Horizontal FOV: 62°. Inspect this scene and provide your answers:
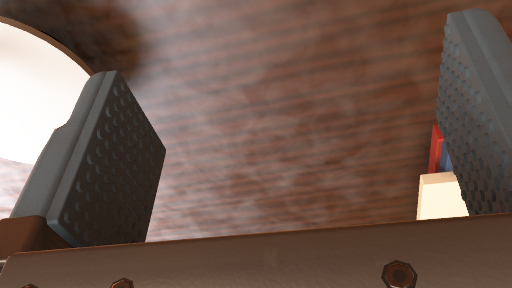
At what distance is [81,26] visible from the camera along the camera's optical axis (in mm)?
450

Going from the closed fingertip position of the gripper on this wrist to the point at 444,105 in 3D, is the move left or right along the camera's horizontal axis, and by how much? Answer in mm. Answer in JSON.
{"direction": "right", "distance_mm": 45}

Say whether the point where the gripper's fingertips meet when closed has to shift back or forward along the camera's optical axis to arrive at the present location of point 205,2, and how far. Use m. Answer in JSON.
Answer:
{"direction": "forward", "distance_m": 0.294}

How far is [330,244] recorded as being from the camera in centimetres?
6.5

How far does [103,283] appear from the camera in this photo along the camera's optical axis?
7.0 cm

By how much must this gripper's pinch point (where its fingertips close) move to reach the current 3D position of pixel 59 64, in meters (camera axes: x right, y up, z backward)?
(-0.187, 0.057, -0.258)

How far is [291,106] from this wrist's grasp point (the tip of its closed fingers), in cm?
39.9

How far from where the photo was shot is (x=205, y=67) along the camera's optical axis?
1.593 feet

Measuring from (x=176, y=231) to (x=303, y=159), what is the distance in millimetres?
302

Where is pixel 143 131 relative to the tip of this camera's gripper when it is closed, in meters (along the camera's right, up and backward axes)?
(-0.044, -0.012, -0.005)

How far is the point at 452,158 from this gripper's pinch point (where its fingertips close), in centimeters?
5.2

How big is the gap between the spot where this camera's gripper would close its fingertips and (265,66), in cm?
35.8

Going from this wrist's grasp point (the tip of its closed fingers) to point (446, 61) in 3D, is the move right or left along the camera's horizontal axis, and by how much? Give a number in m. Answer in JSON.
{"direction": "right", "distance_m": 0.042}

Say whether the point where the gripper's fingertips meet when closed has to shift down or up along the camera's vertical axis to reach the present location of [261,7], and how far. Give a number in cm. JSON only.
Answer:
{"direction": "up", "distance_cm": 12.1}

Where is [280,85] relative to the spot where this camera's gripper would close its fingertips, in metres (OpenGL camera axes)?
(0.021, 0.053, -0.371)

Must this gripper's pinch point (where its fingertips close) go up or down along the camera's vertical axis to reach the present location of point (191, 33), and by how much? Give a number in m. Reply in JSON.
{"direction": "up", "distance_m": 0.102}

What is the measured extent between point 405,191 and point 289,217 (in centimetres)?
19.3

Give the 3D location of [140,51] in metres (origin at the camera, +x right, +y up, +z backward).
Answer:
(-0.128, 0.103, -0.472)

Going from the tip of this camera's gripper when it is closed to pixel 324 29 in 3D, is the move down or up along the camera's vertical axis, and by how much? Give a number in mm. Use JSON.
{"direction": "up", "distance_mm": 103}
